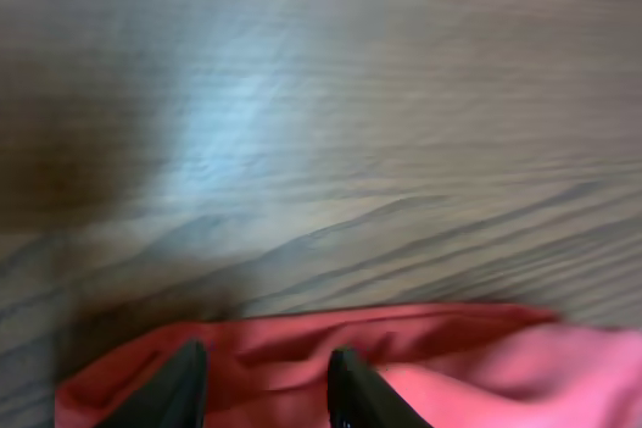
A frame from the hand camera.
Q1. Need depth of the fabric at x=503, y=372 from the camera. (Unit: millimetres) Number only.
A1. 157

Q2. Left or right: which way must the jaws travel to line up with the fabric at x=503, y=372?
A2. right

